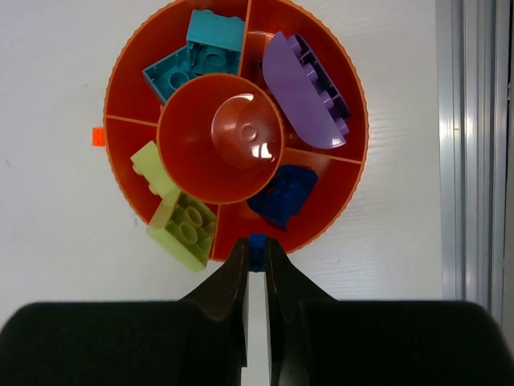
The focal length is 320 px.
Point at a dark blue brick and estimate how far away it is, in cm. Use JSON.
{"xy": [281, 197], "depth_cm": 21.2}
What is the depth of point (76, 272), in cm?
31.7
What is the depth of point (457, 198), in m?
0.279
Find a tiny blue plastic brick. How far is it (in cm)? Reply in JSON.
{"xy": [255, 245], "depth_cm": 12.8}
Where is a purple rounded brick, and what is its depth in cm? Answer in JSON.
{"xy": [309, 89], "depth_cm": 15.6}
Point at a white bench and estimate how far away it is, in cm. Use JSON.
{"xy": [56, 242], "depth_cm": 31.2}
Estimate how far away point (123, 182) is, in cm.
18.9
